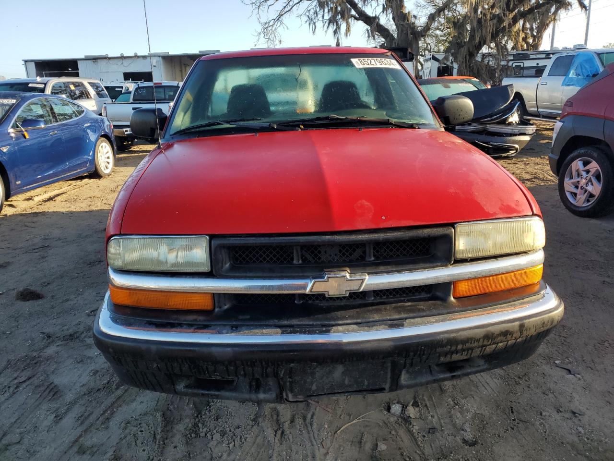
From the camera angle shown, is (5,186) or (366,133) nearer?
(366,133)

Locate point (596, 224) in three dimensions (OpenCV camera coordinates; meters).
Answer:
(3.28, -0.07, 5.06)

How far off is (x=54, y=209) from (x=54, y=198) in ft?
2.94

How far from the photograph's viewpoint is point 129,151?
12.4 metres

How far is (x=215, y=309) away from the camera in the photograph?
5.89 feet

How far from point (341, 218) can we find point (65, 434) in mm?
1737

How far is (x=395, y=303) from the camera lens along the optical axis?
1816 mm

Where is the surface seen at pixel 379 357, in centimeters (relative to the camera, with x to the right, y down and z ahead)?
(27, 48, 169)

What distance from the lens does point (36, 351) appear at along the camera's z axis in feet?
9.57

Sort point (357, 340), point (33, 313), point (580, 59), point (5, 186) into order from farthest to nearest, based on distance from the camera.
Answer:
point (580, 59) → point (5, 186) → point (33, 313) → point (357, 340)

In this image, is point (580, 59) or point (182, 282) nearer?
point (182, 282)

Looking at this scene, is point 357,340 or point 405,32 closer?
point 357,340

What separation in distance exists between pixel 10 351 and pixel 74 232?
8.99 feet

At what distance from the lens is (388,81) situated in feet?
10.2

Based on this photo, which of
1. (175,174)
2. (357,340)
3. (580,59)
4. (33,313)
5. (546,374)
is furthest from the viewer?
(580,59)

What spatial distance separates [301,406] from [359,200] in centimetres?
120

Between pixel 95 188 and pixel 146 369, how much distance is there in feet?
22.5

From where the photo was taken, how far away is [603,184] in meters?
4.89

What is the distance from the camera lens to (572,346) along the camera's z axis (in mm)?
2803

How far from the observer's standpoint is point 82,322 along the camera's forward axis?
3.26 m

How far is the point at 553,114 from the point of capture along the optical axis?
1174 cm

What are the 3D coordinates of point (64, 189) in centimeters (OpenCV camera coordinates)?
(-431, -73, 793)

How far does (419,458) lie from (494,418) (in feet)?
1.62
